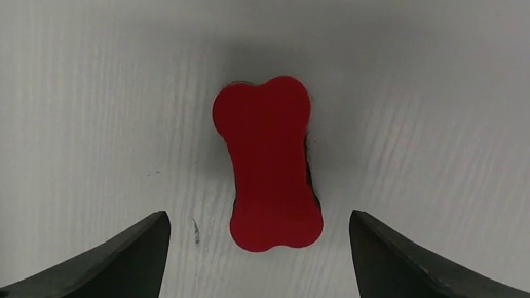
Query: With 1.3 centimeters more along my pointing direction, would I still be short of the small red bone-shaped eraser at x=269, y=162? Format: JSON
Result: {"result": true}
